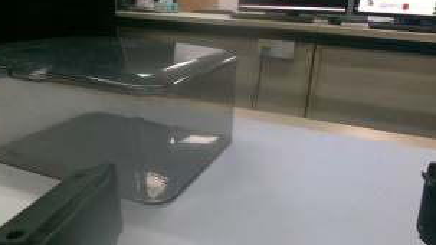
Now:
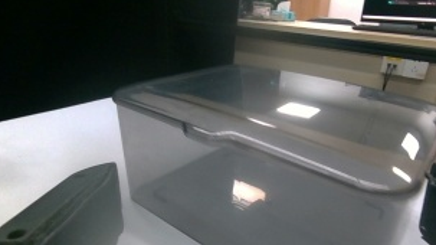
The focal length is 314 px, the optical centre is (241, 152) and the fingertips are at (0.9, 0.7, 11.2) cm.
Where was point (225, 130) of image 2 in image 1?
[40, 69]
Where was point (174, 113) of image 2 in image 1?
[0, 63]
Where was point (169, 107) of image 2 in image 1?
out of view
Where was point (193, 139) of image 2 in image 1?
[18, 82]
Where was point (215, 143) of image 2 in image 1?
[35, 81]
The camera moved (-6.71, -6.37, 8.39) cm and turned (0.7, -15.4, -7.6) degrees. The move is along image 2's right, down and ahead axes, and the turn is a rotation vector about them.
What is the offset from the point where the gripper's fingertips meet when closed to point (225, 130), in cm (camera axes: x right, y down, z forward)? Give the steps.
Match in image 1: (40, 69)
Lens distortion: small
With the camera's turn undone = (40, 69) rotated by (-0.7, 15.4, 7.6) degrees = (154, 65)
Parallax in x = 154 - 225 = -71 px
Pixels from centre = 154 - 241 = -87 px
Depth = (focal length * move right - pixels from centre * move ahead) / parallax = (314 * (-6.71) - (-87) * 8.39) / (-71) = (-2106.94 - (-729.93)) / (-71) = -1377.01 / (-71) = 19.4 cm
Right of the camera = (x - centre x) * depth / focal length = (225 - 241) * 19.4 / 314 = -1.0 cm
Down from the camera = (y - centre y) * depth / focal length = (130 - 152) * 19.4 / 314 = -1.4 cm
From the fingertips = (right, down, depth) - fingertips = (-1.0, -1.4, 19.4) - (0.9, 0.7, 11.2) = (-1.9, -2.1, 8.2) cm
Between the fingers? no
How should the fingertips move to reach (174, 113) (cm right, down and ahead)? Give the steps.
Match in image 1: (0, 63)
Lens distortion: small
With the camera's turn undone = (0, 63) rotated by (-0.7, 15.4, 7.6) degrees = (125, 58)
Parallax in y = 58 - 113 = -55 px
Pixels from centre = 58 - 152 = -94 px
Depth = (focal length * move down - pixels from centre * move ahead) / parallax = (314 * (-6.37) - (-94) * 8.39) / (-55) = (-2000.18 - (-788.66)) / (-55) = -1211.52 / (-55) = 22.0 cm
Right of the camera = (x - centre x) * depth / focal length = (174 - 241) * 22.0 / 314 = -4.7 cm
Down from the camera = (y - centre y) * depth / focal length = (113 - 152) * 22.0 / 314 = -2.7 cm
From the fingertips = (right, down, depth) - fingertips = (-4.7, -2.7, 22.0) - (0.9, 0.7, 11.2) = (-5.6, -3.4, 10.8) cm
Between the fingers? no
